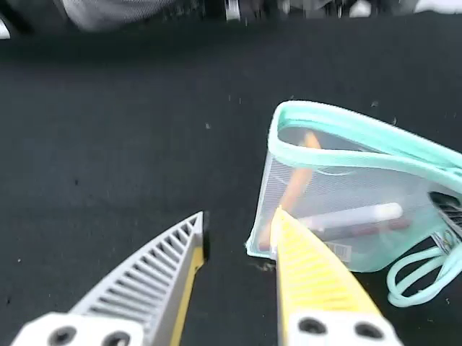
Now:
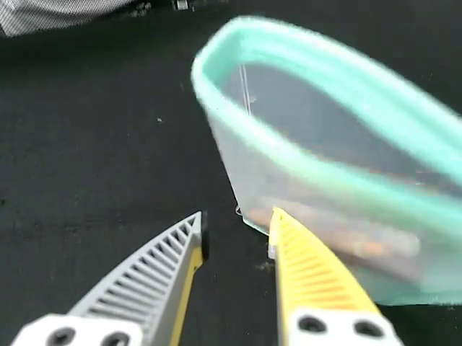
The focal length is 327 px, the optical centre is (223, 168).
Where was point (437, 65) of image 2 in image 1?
[455, 109]
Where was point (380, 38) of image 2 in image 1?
[407, 76]
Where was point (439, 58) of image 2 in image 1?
[458, 102]
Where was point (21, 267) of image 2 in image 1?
[89, 242]
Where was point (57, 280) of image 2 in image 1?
[117, 255]
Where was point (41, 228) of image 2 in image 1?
[106, 213]
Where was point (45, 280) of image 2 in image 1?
[108, 254]
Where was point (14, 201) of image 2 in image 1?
[84, 187]
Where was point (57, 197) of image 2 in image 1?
[119, 188]
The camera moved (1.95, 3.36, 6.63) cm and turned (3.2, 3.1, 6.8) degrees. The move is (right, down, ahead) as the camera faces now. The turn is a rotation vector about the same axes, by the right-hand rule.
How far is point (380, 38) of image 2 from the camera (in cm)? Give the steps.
Same point in image 1: (407, 76)
Lens distortion: small
Corrected for the turn = (407, 76) rotated by (-3.2, -3.1, -6.8) degrees = (371, 78)
Shift in y = 78 − 38 = 40 px
Pixels from centre = 78 − 168 = -90 px
Depth = (focal length × move down − pixels from centre × move ahead) ÷ shift = (327 × 3.36 − (-90) × 6.63) ÷ 40 = (1098.72 − (-596.7)) ÷ 40 = 1695.42 ÷ 40 = 42.4 cm
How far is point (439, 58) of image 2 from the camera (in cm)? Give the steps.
Same point in image 1: (458, 102)
Lens distortion: small
Corrected for the turn = (458, 102) rotated by (-3.2, -3.1, -6.8) degrees = (422, 98)
Shift in y = 98 − 58 = 40 px
Pixels from centre = 98 − 168 = -70 px
Depth = (focal length × move down − pixels from centre × move ahead) ÷ shift = (327 × 3.36 − (-70) × 6.63) ÷ 40 = (1098.72 − (-464.1)) ÷ 40 = 1562.82 ÷ 40 = 39.1 cm
